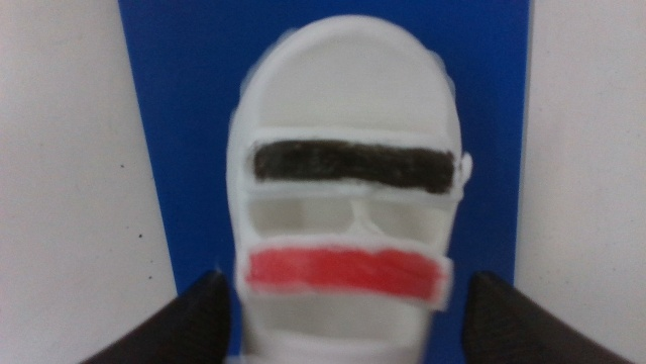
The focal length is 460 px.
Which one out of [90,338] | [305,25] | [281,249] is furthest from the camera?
[90,338]

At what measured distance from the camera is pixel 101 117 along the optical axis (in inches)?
4.80

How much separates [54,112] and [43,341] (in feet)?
0.232

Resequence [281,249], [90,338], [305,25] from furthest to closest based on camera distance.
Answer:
[90,338] > [305,25] > [281,249]

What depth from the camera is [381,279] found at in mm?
90

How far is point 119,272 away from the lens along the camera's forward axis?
0.134m

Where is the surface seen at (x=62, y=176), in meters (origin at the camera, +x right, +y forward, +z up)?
(-0.070, 0.126, 0.002)

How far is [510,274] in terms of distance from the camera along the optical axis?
0.432 ft

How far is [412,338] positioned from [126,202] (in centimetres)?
8.4

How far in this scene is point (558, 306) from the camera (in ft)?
0.437

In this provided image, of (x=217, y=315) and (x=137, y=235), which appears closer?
(x=217, y=315)

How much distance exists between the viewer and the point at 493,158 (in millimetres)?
124

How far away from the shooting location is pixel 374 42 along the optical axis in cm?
9.8

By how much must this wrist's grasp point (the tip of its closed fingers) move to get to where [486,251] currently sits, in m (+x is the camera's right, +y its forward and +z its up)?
(0.041, 0.012, 0.013)

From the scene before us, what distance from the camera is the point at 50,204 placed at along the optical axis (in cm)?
12.9

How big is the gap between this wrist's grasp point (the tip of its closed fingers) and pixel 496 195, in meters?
0.052

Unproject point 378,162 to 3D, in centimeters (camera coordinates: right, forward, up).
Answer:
(1.3, 9.3, 0.4)

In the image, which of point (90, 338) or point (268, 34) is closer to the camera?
point (268, 34)

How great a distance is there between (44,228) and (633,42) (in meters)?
0.163

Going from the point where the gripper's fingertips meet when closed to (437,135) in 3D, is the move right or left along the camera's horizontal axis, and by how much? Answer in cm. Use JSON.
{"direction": "right", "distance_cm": 1.8}

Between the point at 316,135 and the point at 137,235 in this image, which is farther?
the point at 137,235

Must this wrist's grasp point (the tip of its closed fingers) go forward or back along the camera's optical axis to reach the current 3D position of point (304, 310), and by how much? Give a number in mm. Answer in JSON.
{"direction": "back", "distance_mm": 25}

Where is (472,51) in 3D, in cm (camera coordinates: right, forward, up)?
(4.0, 11.7, 3.4)

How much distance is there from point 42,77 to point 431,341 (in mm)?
132

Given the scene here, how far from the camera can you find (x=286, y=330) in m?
0.095

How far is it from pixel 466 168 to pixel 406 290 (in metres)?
0.047

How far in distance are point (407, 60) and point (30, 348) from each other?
0.457ft
